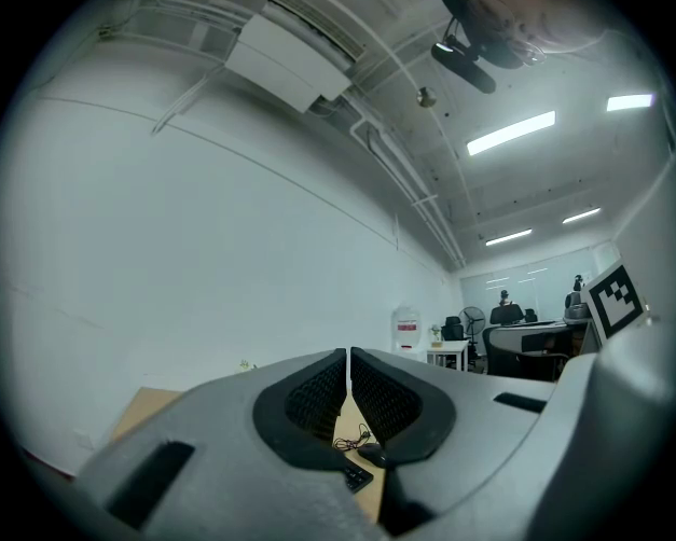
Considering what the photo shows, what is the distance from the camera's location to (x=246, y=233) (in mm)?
850

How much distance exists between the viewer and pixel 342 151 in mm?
1775

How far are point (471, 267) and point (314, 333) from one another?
16.833 ft

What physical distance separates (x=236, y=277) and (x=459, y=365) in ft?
7.83

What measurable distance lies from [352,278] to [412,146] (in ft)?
7.57

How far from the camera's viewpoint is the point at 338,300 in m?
1.21

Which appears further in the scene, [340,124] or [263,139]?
[340,124]

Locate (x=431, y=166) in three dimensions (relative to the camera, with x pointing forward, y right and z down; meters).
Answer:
(2.437, 1.719, -1.920)

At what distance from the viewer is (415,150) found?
6.582 feet

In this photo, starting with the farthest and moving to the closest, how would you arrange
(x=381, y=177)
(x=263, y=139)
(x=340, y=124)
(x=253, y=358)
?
(x=381, y=177) > (x=340, y=124) > (x=263, y=139) > (x=253, y=358)

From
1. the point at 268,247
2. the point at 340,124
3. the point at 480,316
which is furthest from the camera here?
the point at 480,316

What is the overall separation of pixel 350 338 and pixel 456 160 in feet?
7.81

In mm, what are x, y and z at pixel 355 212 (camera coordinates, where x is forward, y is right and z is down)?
(1621, 177, -598)

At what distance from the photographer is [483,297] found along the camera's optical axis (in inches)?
142.20

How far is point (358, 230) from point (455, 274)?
4392 millimetres

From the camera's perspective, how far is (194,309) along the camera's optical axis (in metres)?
0.60

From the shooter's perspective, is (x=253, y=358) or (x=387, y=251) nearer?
(x=253, y=358)

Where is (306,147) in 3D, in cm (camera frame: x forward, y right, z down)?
(134.9, -31.0, -120.4)

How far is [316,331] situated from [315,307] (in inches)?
6.12

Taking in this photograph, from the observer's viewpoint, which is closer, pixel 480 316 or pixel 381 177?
pixel 381 177

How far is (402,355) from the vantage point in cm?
144.0

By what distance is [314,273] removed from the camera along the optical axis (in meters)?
1.11

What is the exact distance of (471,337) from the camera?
3385 millimetres
